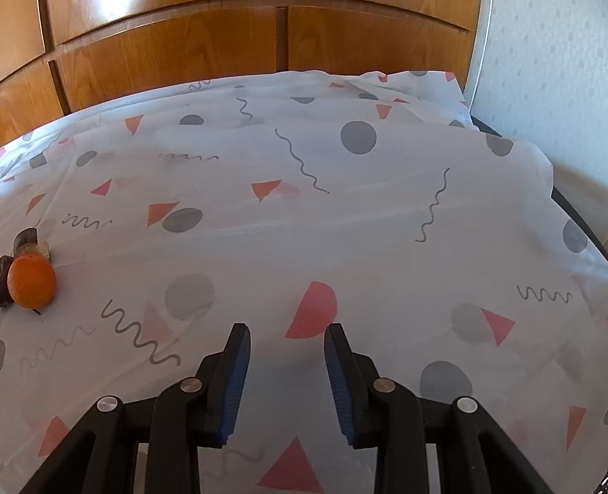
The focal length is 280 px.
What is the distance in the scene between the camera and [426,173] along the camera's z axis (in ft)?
0.74

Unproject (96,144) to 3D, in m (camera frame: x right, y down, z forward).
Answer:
(-0.256, -0.132, 0.267)

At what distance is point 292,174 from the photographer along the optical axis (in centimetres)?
23.6

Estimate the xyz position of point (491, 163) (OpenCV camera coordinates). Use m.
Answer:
(0.173, -0.077, 0.210)

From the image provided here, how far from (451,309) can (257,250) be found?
0.12 metres

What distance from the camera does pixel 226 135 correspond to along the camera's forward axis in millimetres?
274

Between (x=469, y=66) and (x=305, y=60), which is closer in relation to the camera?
(x=305, y=60)

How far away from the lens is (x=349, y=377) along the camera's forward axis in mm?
81

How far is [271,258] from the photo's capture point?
0.560ft

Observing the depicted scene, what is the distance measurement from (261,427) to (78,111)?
526mm

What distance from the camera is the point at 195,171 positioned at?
0.24 m

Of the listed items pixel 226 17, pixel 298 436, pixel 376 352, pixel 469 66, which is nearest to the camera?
pixel 298 436

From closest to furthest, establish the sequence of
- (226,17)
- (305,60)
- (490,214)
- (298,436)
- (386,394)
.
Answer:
(386,394) → (298,436) → (490,214) → (226,17) → (305,60)

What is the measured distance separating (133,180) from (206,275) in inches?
5.92

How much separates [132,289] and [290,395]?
113 mm

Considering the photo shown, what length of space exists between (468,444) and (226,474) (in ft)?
0.31

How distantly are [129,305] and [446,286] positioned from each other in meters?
0.19

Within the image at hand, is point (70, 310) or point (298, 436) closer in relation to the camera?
point (298, 436)

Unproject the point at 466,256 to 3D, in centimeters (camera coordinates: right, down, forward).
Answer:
(11.7, 0.6, 18.1)

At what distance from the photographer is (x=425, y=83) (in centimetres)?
34.7

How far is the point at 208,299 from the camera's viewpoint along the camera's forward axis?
149 millimetres

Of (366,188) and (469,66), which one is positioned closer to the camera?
(366,188)

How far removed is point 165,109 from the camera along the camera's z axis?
1.099 feet
